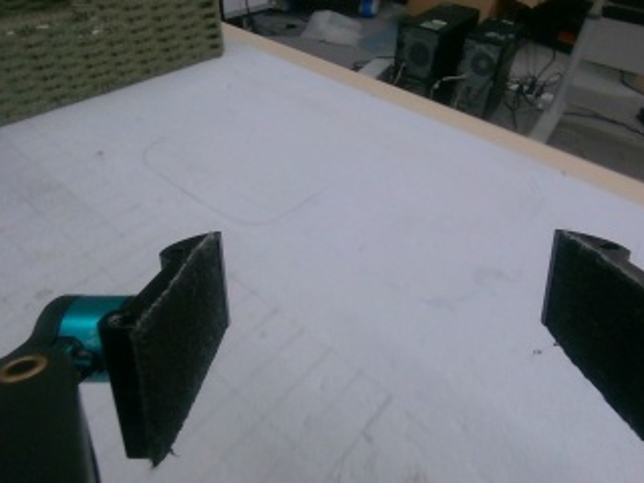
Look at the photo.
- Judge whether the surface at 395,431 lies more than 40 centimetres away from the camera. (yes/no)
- No
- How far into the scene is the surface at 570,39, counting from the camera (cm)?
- 239.9 centimetres or so.
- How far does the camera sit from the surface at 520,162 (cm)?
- The surface at 520,162 sits about 36.9 centimetres away.
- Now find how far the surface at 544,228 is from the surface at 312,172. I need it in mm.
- It comes to 178 millimetres.
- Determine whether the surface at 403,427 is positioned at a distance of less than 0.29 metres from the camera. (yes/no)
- Yes
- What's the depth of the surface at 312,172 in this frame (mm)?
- Approximately 347 millimetres.
